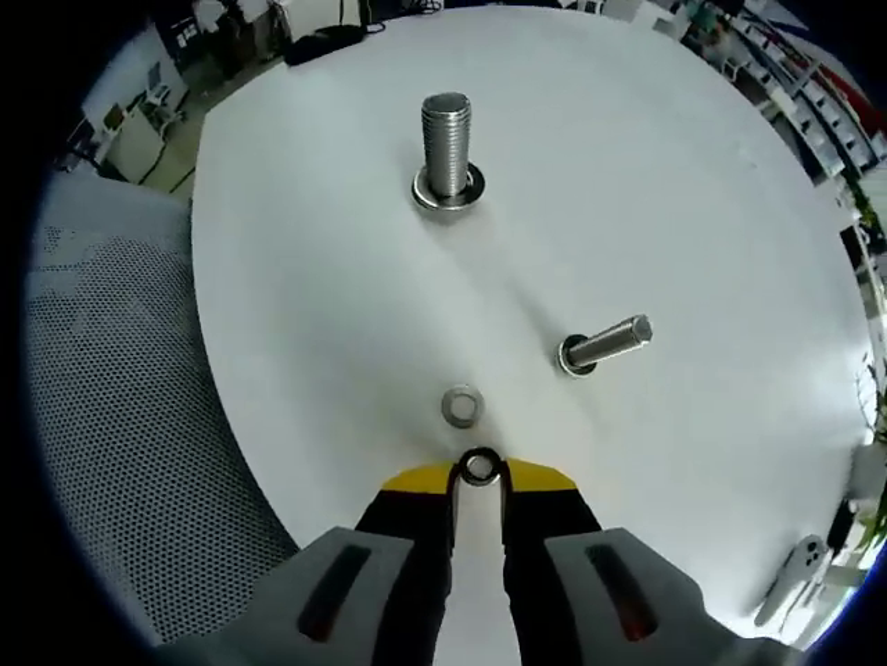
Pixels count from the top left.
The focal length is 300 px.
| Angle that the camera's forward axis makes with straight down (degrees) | 13 |
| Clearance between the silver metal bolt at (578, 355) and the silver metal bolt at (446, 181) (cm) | 8 |
